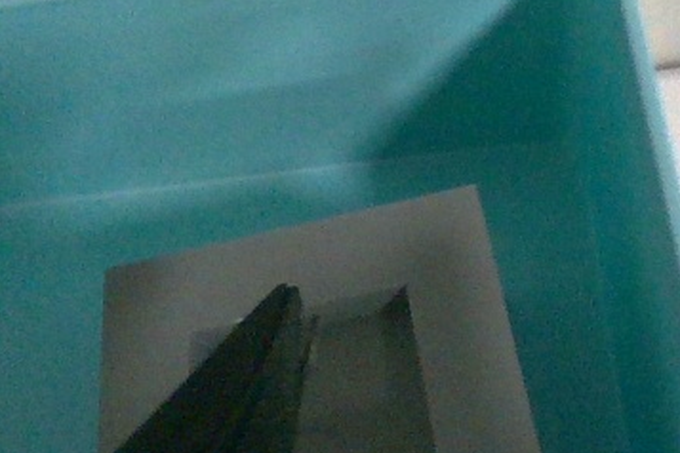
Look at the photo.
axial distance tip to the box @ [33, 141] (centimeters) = 14.2
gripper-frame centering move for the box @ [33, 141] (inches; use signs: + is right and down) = [-5.8, 2.5]
